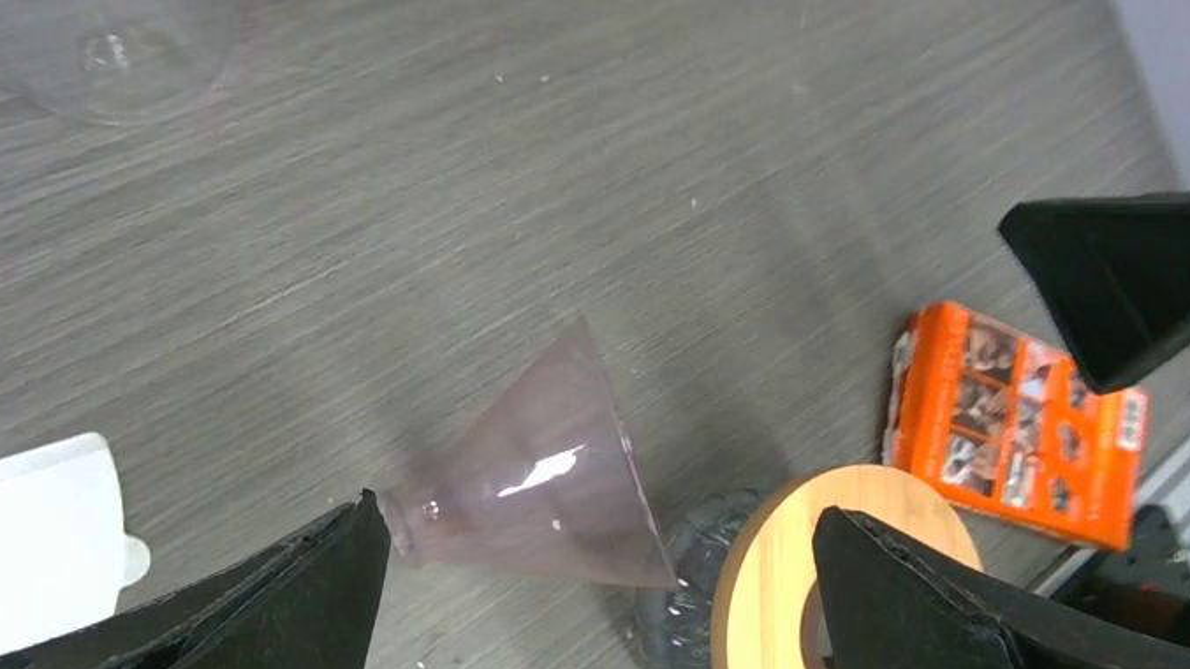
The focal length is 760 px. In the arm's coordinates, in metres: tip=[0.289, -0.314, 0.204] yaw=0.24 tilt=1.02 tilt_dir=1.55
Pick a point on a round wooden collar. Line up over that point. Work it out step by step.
Round wooden collar: at (771, 654)
Where the gripper would land: (436, 505)
Error right in the image ≈ 0.097 m
Error up in the image ≈ -0.050 m
Image right, in the arm's axes = (cos(yaw), sin(yaw)) = (cos(0.24), sin(0.24)) = (0.971, 0.238)
Image up, in the arm's axes = (-sin(yaw), cos(yaw)) = (-0.238, 0.971)
Move = error right · image right + error up · image up = 0.097 · (0.971, 0.238) + (-0.050) · (-0.238, 0.971) = (0.106, -0.025) m
New position = tip + move = (0.289, -0.314) + (0.106, -0.025) = (0.395, -0.339) m
Length of the move = √(0.106² + (-0.025)²) = 0.109 m
Already lined up (within 0.02 m)? 0.109 ≥ 0.02, so no
